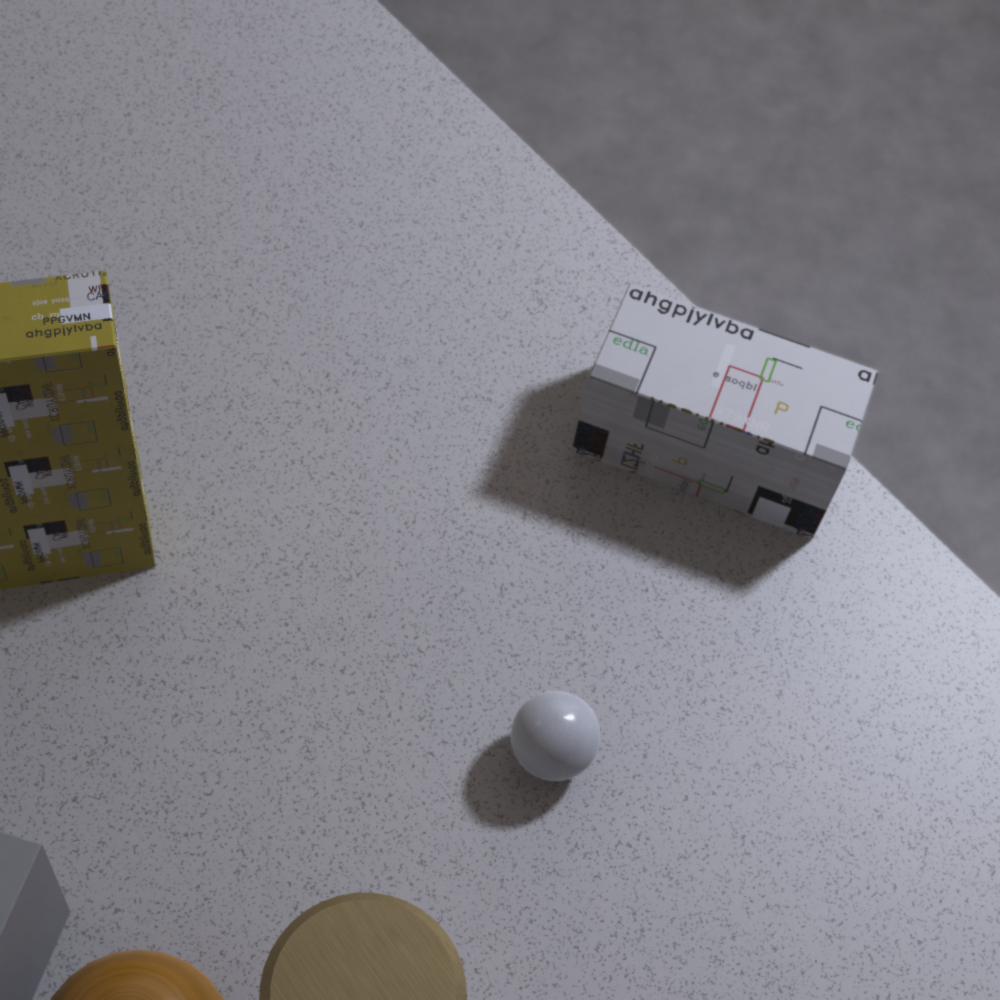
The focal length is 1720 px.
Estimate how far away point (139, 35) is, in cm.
98.6
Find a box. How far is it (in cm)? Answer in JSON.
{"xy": [723, 410], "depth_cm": 80.6}
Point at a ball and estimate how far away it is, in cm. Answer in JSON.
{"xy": [555, 735], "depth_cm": 74.5}
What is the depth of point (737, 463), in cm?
82.2
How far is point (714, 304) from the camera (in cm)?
209.1
